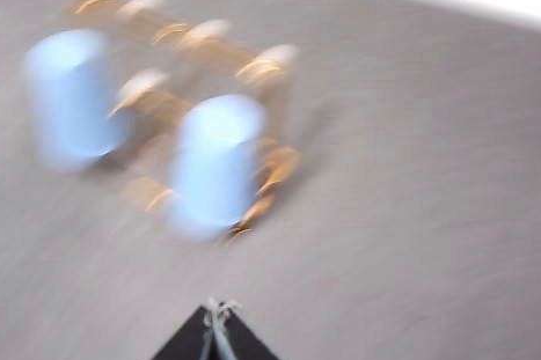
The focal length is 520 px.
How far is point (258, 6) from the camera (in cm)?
77.5
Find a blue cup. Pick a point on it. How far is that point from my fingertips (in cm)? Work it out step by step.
Where the fingertips would meet: at (218, 317), depth ≈ 13.4 cm
Blue cup: at (72, 92), depth ≈ 48.0 cm
Ahead = object depth - fingertip depth = 48.0 - 13.4 = 34.6 cm
Right of the fingertips ≈ -13.4 cm
Down from the fingertips ≈ -14.1 cm
Total distance = √(ahead² + right² + down²) = √(34.6² + (-13.4)² + (-14.1)²) = 39.7 cm
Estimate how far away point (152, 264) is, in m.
0.531
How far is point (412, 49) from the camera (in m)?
0.718
